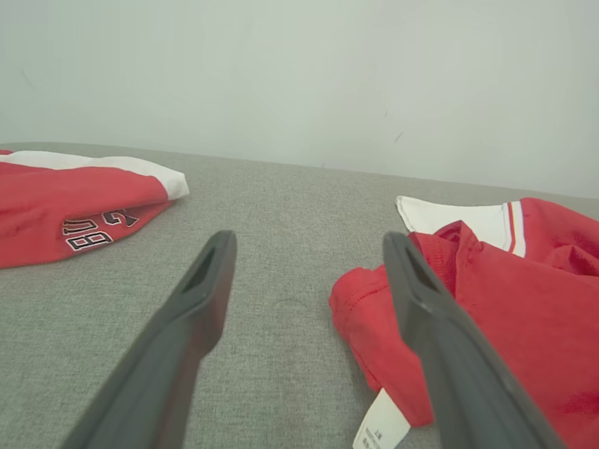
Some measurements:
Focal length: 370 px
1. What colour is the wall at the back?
The wall is a pale, whitish colour.
2. Guess how far pixel (157,186) is from the lens. I need it in m. Just the number.
0.292
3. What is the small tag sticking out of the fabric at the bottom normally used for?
It is normally used to give information about the item, such as its brand or how to wash it.
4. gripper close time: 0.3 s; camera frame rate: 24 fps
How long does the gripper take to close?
The gripper takes 0.3 s to close.
5. Say the depth of the garment at (536,308). I need it in m. Just the number.
0.233
6. Depth to pixel (347,292), please. I need it in m. Just the number.
0.210
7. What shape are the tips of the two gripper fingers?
The tips of the gripper fingers are rounded.
